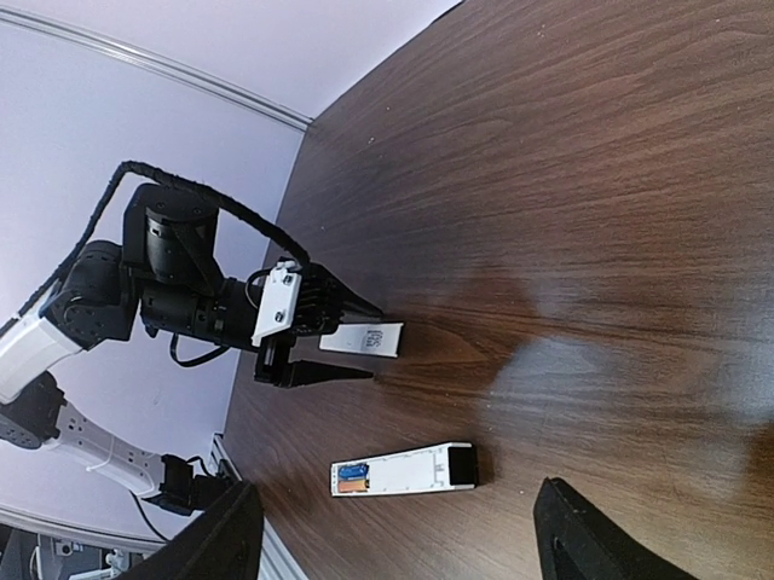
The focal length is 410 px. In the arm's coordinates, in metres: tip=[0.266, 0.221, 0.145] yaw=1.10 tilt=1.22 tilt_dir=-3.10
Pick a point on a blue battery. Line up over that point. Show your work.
Blue battery: pixel (347, 471)
Where the gripper would land: (625, 485)
Offset right in the picture ≈ -0.215 m
Offset up in the picture ≈ 0.033 m
Picture right, in the arm's axes = (cos(yaw), sin(yaw)) = (cos(1.10), sin(1.10)) = (0.454, 0.891)
Picture up, in the arm's axes = (-sin(yaw), cos(yaw)) = (-0.891, 0.454)
Move = offset right * picture right + offset up * picture up = -0.215 * (0.454, 0.891) + 0.033 * (-0.891, 0.454) = (-0.127, -0.177) m
New position = tip + move = (0.266, 0.221) + (-0.127, -0.177) = (0.139, 0.044) m
Length of the move = sqrt((-0.127)^2 + (-0.177)^2) = 0.218 m
Lined up to begin with (within 0.02 m)? 0.218 >= 0.02, so no
